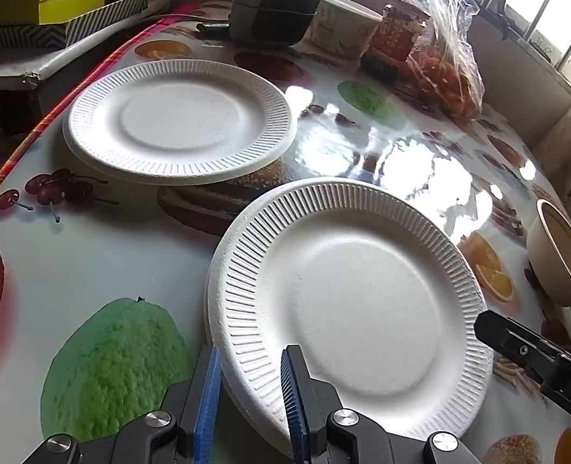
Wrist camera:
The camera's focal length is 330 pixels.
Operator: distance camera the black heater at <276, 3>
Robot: The black heater at <276, 3> sits about 32.5 cm away.
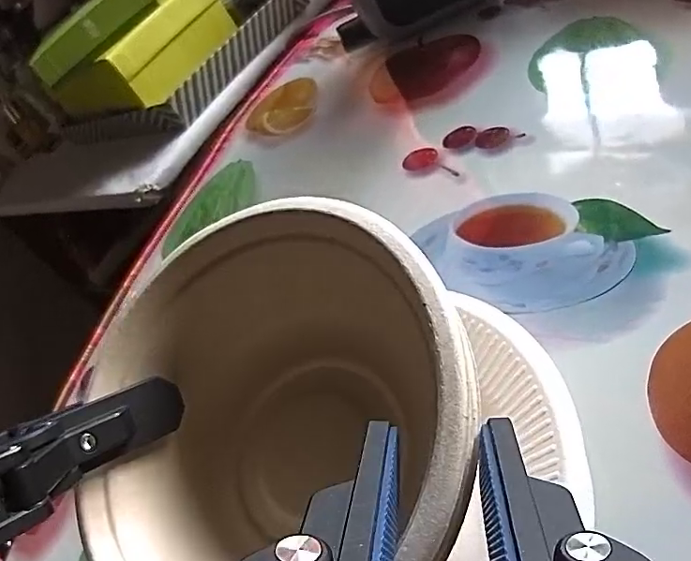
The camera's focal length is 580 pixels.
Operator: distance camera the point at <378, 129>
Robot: The point at <378, 129> sits about 35.3 cm away.
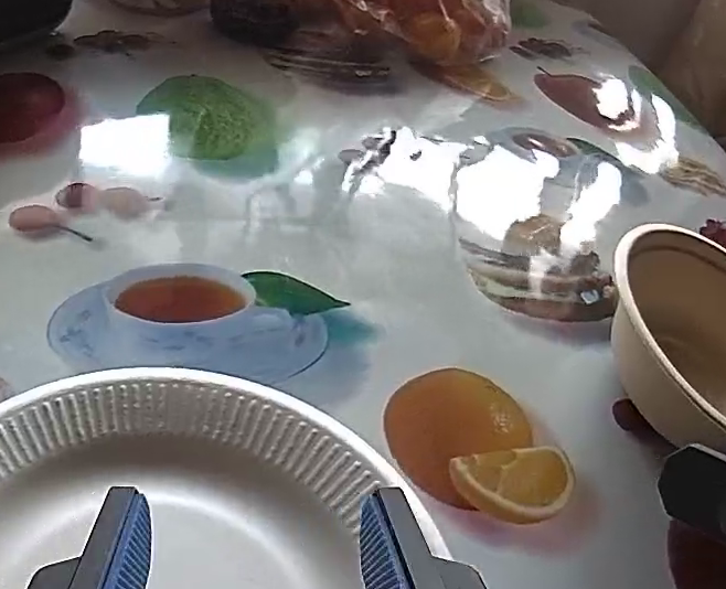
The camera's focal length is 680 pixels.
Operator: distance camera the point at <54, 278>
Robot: The point at <54, 278> sits about 25.7 cm away.
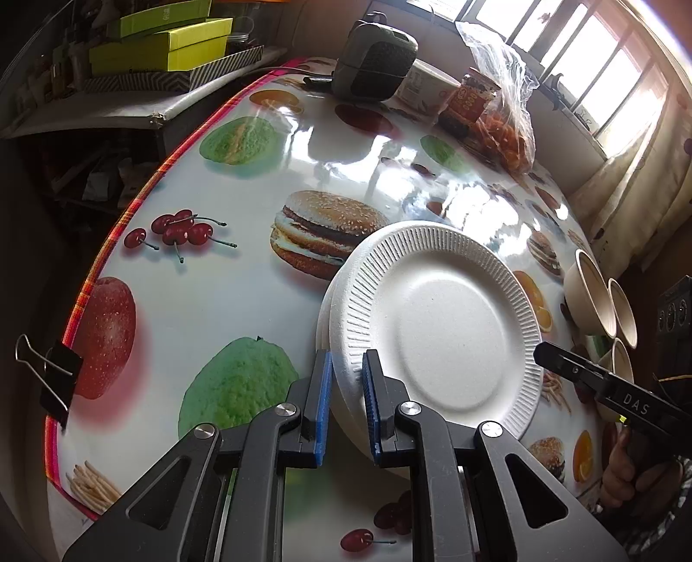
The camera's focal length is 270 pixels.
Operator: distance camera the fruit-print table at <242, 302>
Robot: The fruit-print table at <242, 302> sits about 14.8 cm away.
